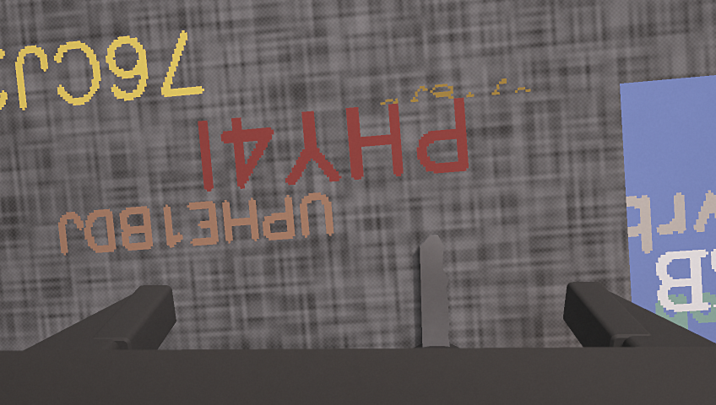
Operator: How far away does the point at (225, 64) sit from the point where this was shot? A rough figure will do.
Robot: around 15cm
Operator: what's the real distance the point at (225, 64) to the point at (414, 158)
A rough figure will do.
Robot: around 6cm
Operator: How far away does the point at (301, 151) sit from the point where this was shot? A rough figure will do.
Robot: around 15cm
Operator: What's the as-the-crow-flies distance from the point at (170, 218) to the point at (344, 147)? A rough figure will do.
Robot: around 6cm
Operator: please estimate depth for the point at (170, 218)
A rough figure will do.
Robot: around 15cm
